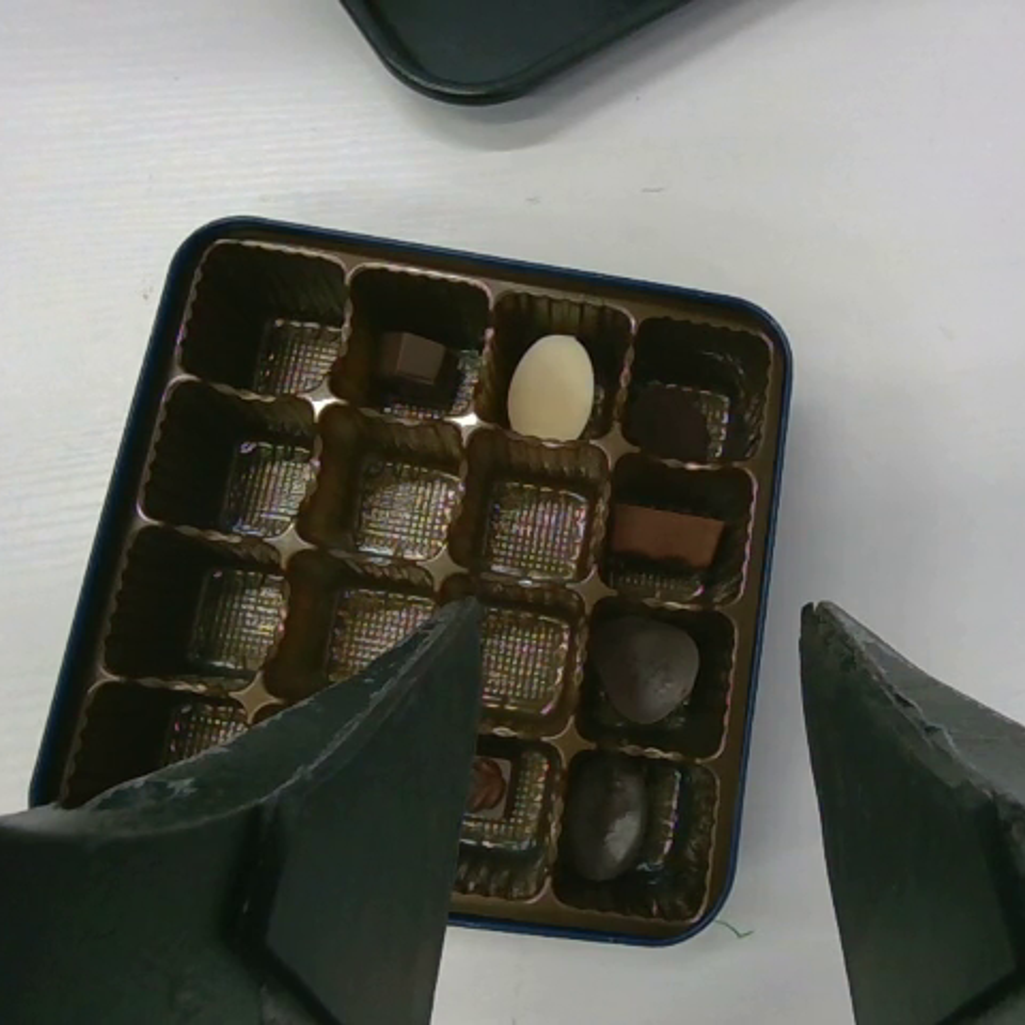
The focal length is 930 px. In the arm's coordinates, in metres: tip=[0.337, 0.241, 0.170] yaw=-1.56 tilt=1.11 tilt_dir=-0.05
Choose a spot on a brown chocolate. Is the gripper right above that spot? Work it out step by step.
Brown chocolate: at (656, 534)
Going straight down, the gripper lands at: (590, 665)
Offset right in the picture ≈ 0.020 m
Offset up in the picture ≈ 0.041 m
Picture right, in the arm's axes = (cos(yaw), sin(yaw)) = (cos(-1.56), sin(-1.56)) = (0.011, -1.000)
Picture up, in the arm's axes = (-sin(yaw), cos(yaw)) = (1.000, 0.011)
Move = offset right * picture right + offset up * picture up = 0.020 * (0.011, -1.000) + 0.041 * (1.000, 0.011) = (0.041, -0.020) m
Goal = tip + move = (0.337, 0.241) + (0.041, -0.020) = (0.378, 0.221) m
Length of the move = sqrt(0.041^2 + (-0.020)^2) = 0.046 m
Lined up (within 0.02 m)? 0.046 >= 0.02, so no
